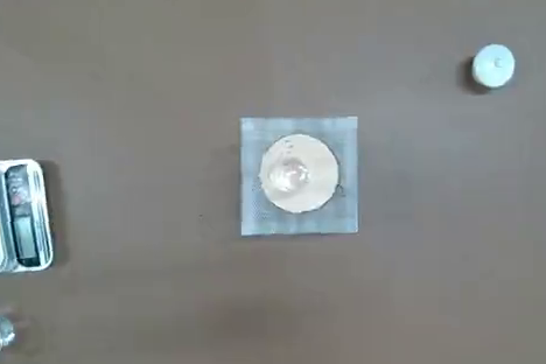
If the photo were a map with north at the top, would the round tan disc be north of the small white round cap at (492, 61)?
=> No
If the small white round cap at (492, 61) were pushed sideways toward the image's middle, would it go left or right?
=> Left
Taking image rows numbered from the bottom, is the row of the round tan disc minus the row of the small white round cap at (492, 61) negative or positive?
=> Negative
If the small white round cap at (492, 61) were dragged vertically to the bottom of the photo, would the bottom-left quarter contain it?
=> No
